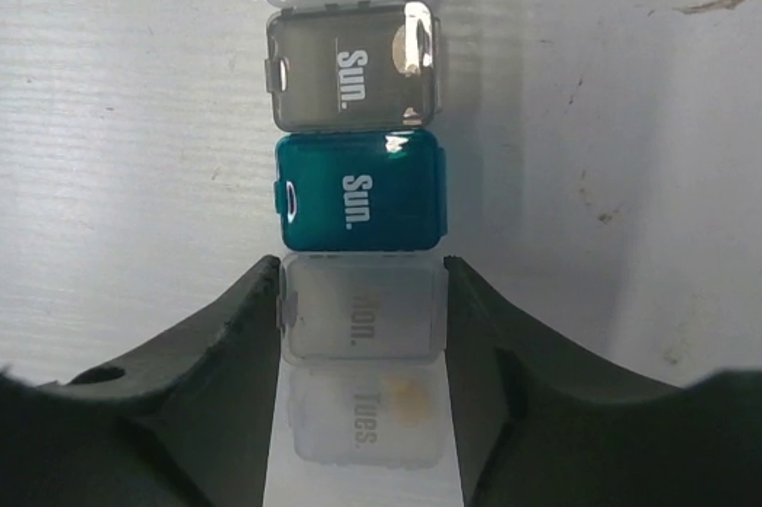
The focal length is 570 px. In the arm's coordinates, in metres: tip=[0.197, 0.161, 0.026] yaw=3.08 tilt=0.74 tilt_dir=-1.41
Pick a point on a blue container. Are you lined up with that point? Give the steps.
Blue container: pixel (354, 192)
Going straight down, the gripper lands at: (364, 270)
Offset right in the image ≈ 0.001 m
Offset up in the image ≈ 0.023 m
Image right, in the arm's axes = (cos(yaw), sin(yaw)) = (cos(3.08), sin(3.08)) = (-0.998, 0.062)
Image up, in the arm's axes = (-sin(yaw), cos(yaw)) = (-0.062, -0.998)
Move = offset right × image right + offset up × image up = 0.001 × (-0.998, 0.062) + 0.023 × (-0.062, -0.998) = (-0.002, -0.023) m
Target = tip + move = (0.197, 0.161) + (-0.002, -0.023) = (0.195, 0.138) m
Length of the move = √((-0.002)² + (-0.023)²) = 0.023 m
Lined up (within 0.02 m)? 0.023 ≥ 0.02, so no
